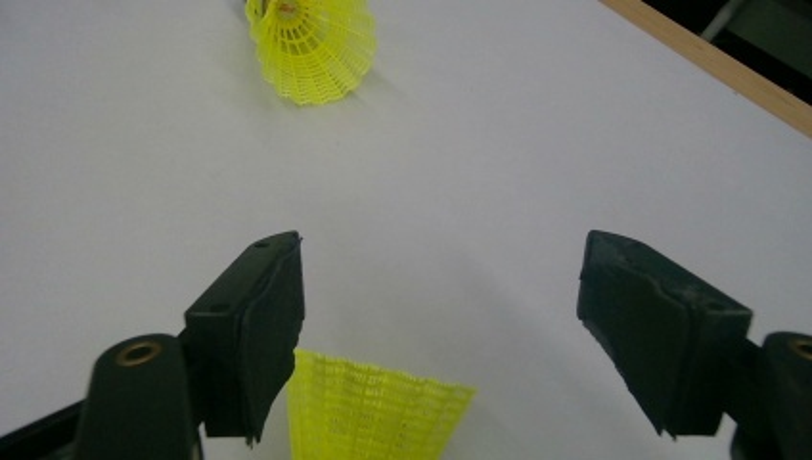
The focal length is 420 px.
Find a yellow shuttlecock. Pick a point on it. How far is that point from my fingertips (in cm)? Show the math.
Where the fingertips would meet: pixel (438, 254), depth ≈ 11.2 cm
Yellow shuttlecock: pixel (311, 33), depth ≈ 25.1 cm
Ahead = object depth - fingertip depth = 25.1 - 11.2 = 13.9 cm
Right of the fingertips ≈ -6.6 cm
Down from the fingertips ≈ -12.5 cm
Distance = √(ahead² + right² + down²) = √(13.9² + (-6.6)² + (-12.5)²) = 19.8 cm
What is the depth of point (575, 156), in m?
0.26
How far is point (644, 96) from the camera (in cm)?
30.4
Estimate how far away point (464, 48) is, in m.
0.30
